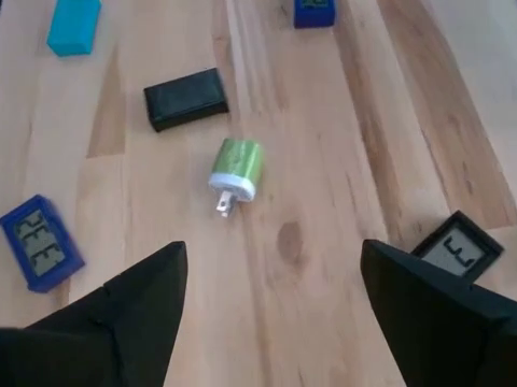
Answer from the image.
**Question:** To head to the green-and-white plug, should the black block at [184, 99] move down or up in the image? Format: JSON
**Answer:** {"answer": "down"}

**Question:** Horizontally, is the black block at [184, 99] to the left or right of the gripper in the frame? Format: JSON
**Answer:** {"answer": "left"}

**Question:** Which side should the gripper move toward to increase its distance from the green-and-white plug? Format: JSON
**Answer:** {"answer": "right"}

